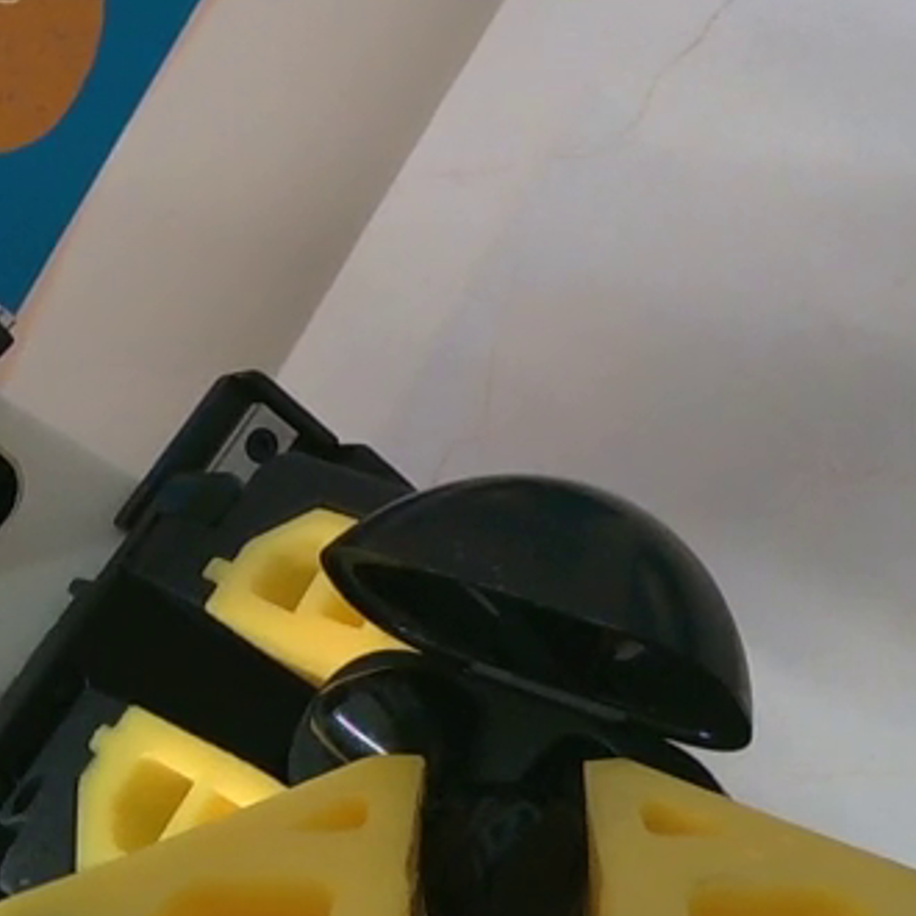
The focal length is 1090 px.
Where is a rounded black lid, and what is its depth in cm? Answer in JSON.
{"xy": [534, 578], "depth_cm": 10.1}
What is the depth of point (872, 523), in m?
0.314
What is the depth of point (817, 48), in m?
0.418
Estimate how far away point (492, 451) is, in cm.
45.8
